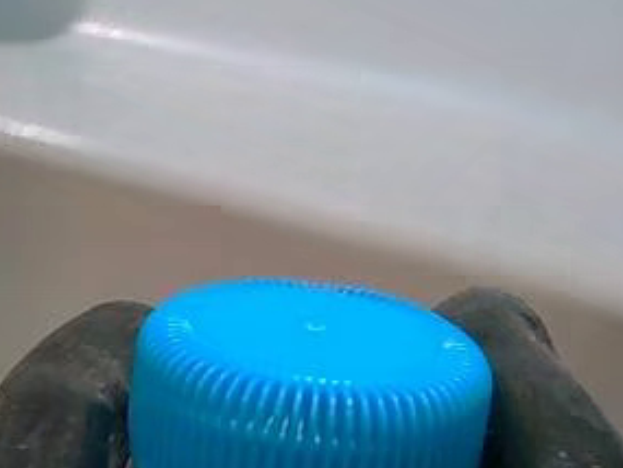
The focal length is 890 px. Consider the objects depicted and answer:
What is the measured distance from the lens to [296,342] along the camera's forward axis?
73mm

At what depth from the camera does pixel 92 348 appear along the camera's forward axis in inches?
3.12

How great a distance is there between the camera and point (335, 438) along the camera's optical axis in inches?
2.52

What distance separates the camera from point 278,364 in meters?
0.069

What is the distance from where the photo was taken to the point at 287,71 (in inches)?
9.74

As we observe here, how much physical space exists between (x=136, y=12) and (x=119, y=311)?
0.627 feet

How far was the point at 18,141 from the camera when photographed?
0.218 metres

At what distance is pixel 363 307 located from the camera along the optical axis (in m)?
0.084

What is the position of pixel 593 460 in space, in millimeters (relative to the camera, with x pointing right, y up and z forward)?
(21, -17, 68)

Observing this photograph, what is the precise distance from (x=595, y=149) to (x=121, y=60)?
13.0 centimetres

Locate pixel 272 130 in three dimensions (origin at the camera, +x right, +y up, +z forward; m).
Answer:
(-0.010, 0.025, 0.221)

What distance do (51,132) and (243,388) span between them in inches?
6.46

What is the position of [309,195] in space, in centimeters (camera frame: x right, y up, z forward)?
(-0.1, 0.8, 19.4)

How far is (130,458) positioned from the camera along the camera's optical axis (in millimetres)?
72

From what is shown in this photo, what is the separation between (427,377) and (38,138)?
0.167 meters

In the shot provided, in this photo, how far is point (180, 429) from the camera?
0.067 meters

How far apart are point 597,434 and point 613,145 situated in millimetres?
164
